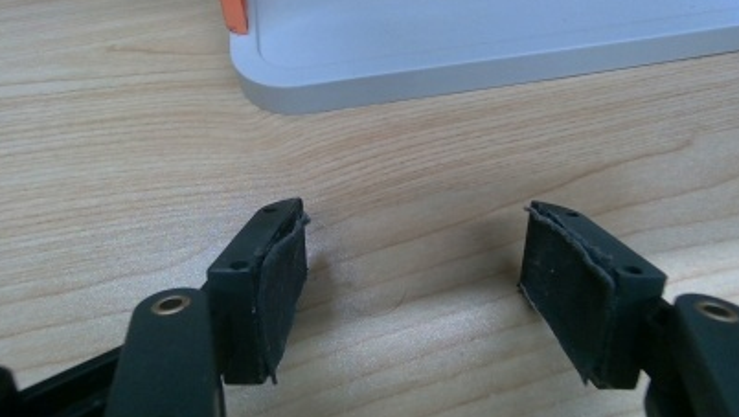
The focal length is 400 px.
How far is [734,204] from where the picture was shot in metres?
0.12

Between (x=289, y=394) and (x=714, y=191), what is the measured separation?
0.14 meters

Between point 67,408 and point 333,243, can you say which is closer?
point 67,408

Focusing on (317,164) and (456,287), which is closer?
(456,287)

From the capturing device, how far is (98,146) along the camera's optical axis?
131 mm

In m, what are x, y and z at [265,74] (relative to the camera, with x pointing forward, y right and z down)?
(0.132, -0.034, -0.044)

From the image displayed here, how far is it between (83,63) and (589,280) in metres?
0.18

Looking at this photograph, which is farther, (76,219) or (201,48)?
(201,48)

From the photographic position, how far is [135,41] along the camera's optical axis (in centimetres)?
15.7

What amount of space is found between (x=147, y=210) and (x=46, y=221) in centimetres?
2.9

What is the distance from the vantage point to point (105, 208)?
4.71 inches

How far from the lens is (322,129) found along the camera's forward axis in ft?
0.44

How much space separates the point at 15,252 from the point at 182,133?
5.7cm

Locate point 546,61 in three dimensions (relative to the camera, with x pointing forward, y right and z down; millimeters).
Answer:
(139, 63, -52)

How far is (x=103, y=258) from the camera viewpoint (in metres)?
0.11

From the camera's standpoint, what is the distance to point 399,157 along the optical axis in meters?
0.13

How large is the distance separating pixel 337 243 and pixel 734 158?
0.427 ft

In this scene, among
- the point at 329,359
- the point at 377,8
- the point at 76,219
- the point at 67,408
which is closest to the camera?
the point at 67,408

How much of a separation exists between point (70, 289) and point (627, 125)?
177 mm

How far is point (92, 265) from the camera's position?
11.1cm

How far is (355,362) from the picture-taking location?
0.10 m

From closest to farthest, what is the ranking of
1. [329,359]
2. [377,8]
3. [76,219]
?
[329,359], [76,219], [377,8]

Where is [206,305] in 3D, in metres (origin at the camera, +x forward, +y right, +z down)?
(0.064, -0.026, 0.016)
